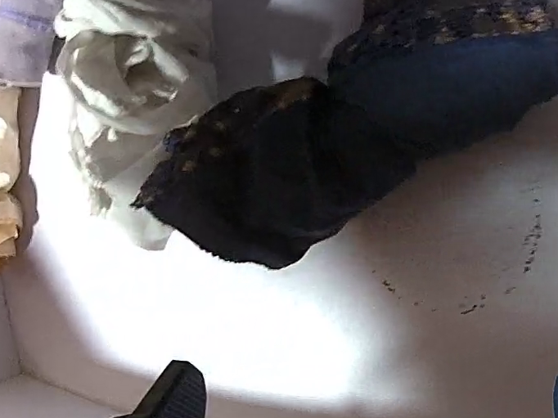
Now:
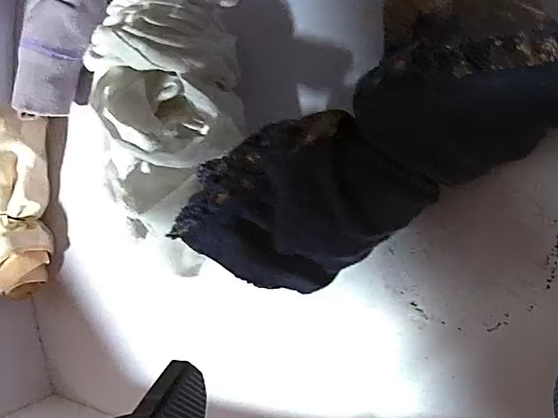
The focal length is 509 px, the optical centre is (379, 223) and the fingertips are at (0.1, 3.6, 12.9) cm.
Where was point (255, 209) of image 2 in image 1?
[224, 180]
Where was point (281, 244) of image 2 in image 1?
[250, 216]
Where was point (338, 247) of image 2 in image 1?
[309, 221]
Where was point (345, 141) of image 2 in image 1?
[319, 111]
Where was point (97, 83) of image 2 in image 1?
[66, 46]
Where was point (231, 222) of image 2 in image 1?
[198, 192]
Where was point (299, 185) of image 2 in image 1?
[269, 155]
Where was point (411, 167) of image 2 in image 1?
[386, 139]
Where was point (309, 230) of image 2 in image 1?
[280, 202]
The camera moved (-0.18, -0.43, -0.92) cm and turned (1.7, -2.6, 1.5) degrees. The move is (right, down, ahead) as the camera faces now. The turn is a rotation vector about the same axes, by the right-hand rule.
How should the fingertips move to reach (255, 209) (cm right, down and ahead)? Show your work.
Same point in image 1: (224, 180)
Lens distortion: too large to triangulate
Depth by eye: about 19.3 cm
Right of the camera = (x - centre x) * depth / focal length = (255 - 379) * 19.3 / 509 = -4.7 cm
Down from the camera = (y - centre y) * depth / focal length = (209 - 223) * 19.3 / 509 = -0.5 cm
Offset = (right, down, depth) - fingertips = (-4.7, -0.5, 19.3) - (0.1, 3.6, 12.9) = (-4.8, -4.1, 6.4) cm
If I closed now, would that point be between the fingertips? no
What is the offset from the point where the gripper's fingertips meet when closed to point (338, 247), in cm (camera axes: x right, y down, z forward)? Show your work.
Same point in image 1: (309, 221)
Lens distortion: small
Corrected for the turn = (309, 221) rotated by (-1.7, 2.6, -1.5) degrees = (333, 238)
Parallax in y = 238 - 247 = -9 px, too small to triangulate
Depth by eye: about 19.6 cm
Right of the camera = (x - centre x) * depth / focal length = (338 - 379) * 19.6 / 509 = -1.6 cm
Down from the camera = (y - centre y) * depth / focal length = (247 - 223) * 19.6 / 509 = 0.9 cm
Offset = (right, down, depth) - fingertips = (-1.6, 0.9, 19.6) - (0.1, 3.6, 12.9) = (-1.7, -2.7, 6.7) cm
If I closed now, would that point be between the fingertips? no
